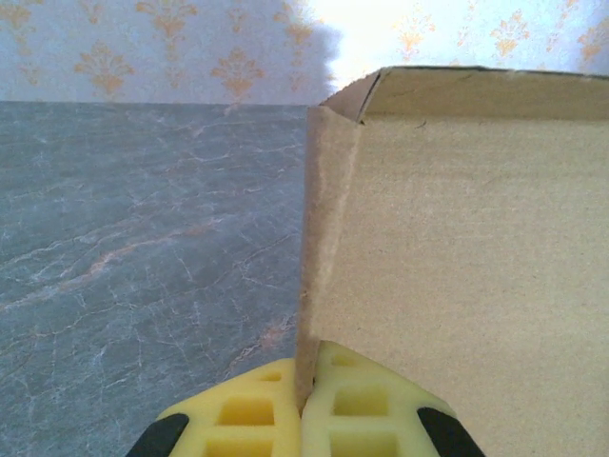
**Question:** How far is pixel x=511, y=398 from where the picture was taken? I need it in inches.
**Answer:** 5.1

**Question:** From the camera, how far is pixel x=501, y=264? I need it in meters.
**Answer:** 0.115

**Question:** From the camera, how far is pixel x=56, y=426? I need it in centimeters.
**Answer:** 14.8

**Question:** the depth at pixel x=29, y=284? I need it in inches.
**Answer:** 8.0

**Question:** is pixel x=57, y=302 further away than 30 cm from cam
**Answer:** no

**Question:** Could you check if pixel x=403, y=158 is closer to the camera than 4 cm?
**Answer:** no

